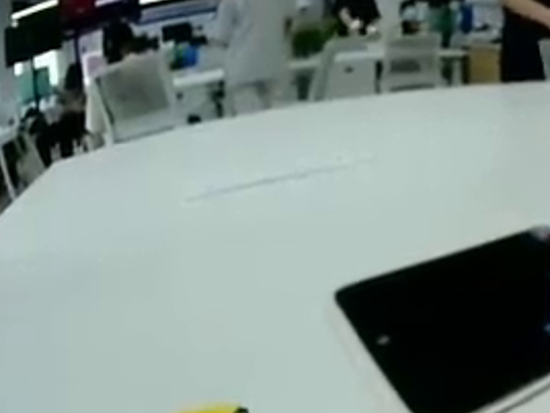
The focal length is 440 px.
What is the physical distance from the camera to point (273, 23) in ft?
8.13

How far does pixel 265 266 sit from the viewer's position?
1.362 feet

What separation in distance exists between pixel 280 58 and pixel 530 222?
2402 mm

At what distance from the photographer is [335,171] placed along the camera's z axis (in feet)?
2.09

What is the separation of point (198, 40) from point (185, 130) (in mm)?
5572

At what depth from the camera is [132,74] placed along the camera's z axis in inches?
81.24

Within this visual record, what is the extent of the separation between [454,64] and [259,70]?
249.4 cm

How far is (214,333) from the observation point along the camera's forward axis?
0.33 meters

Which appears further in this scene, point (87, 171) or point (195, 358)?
point (87, 171)

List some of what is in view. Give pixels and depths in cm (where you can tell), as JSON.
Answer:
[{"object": "white worktop", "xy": [179, 313], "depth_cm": 36.8}, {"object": "mirror", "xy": [477, 325]}]

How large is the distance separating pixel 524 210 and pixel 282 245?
264 millimetres

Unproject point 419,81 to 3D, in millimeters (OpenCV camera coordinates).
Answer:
(1181, -1080, 3473)

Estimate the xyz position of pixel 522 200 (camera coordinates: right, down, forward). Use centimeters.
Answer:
(28.0, -0.8, 44.1)

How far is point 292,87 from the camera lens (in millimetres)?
2786

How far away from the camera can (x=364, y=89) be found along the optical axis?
3.12m

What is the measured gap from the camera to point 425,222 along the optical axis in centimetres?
43.5

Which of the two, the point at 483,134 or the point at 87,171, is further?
the point at 87,171

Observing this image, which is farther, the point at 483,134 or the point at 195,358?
the point at 483,134
